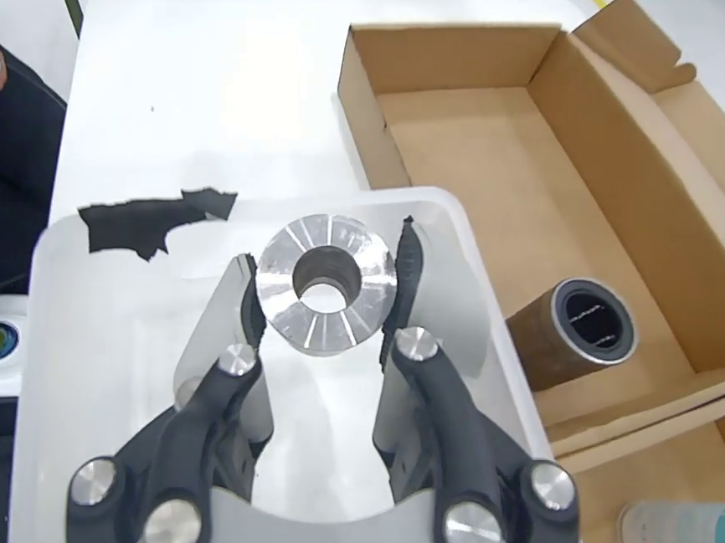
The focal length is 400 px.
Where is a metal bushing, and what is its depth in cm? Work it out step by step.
Location: (318, 249)
Edge pixels: (264, 313), (389, 251)
Apparent size = √((389 − 264)² + (313 − 251)²) = 140 px
Real size ≈ 3.9 cm
Depth = focal length × real size / apparent size = 400 × 3.9 / 140 = 11.1 cm
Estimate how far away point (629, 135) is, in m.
0.311
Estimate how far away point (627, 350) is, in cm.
20.5
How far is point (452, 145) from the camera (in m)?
0.352
